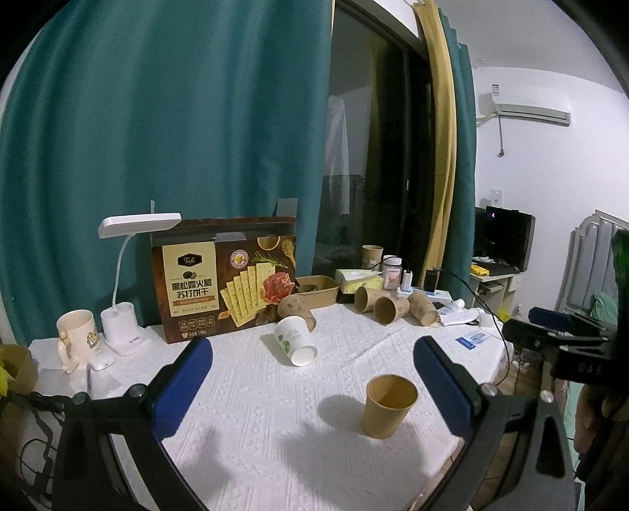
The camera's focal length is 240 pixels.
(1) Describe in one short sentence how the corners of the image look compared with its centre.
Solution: The corners are darkened to black, while the centre is clearly lit.
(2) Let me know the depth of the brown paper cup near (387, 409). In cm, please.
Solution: 24.8 centimetres.
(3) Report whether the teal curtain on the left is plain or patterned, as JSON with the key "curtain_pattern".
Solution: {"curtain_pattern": "plain"}
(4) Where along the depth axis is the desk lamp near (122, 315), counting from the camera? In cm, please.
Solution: 40.2 centimetres.
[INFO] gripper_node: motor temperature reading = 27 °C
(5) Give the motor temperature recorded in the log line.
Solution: 27 °C
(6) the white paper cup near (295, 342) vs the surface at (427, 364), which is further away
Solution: The white paper cup near (295, 342).
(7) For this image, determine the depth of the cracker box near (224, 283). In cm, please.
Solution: 50.3 centimetres.
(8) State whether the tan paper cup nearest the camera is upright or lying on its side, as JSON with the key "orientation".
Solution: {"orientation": "upright"}
